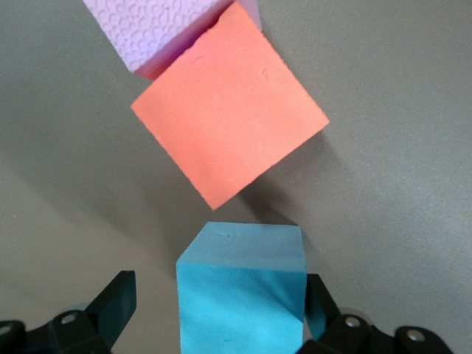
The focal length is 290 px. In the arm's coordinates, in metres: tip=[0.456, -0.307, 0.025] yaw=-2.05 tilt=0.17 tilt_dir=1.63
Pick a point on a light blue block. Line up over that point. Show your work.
Light blue block: pixel (242, 291)
Spot straight below the gripper: (220, 288)
Offset right in the picture ≈ 0.018 m
Offset up in the picture ≈ 0.016 m
Picture right, in the arm's axes = (cos(yaw), sin(yaw)) = (cos(-2.05), sin(-2.05)) = (-0.461, -0.887)
Picture up, in the arm's axes = (-sin(yaw), cos(yaw)) = (0.887, -0.461)
Move = offset right · picture right + offset up · picture up = 0.018 · (-0.461, -0.887) + 0.016 · (0.887, -0.461) = (0.006, -0.023) m
New position = tip + move = (0.456, -0.307) + (0.006, -0.023) = (0.462, -0.330) m
Length of the move = √(0.006² + (-0.023)²) = 0.024 m
Lined up before moving (within 0.02 m)? 0.024 ≥ 0.02, so no
